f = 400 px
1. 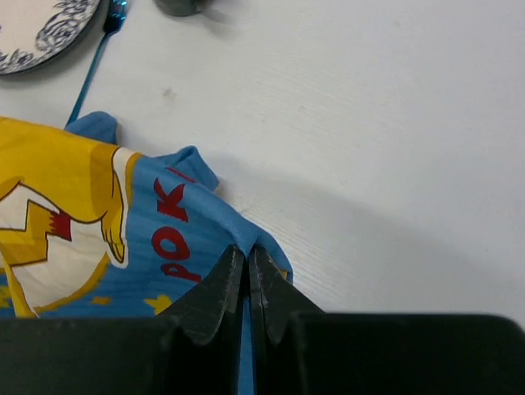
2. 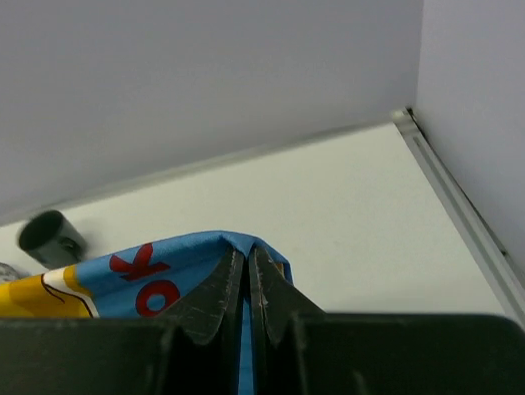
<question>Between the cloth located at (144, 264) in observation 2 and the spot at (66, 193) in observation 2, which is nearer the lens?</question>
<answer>the cloth located at (144, 264) in observation 2</answer>
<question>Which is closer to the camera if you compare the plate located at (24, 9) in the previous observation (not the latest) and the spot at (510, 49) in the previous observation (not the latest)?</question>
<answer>the spot at (510, 49) in the previous observation (not the latest)</answer>
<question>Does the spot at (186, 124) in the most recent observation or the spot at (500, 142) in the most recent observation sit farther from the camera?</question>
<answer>the spot at (186, 124) in the most recent observation</answer>
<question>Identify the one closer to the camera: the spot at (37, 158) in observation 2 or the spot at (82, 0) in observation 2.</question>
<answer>the spot at (82, 0) in observation 2</answer>
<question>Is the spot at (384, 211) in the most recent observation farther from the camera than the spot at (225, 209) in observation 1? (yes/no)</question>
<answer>yes</answer>
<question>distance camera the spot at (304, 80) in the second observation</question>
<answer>28.6 in</answer>
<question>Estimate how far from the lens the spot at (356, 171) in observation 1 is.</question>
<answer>14.0 in</answer>
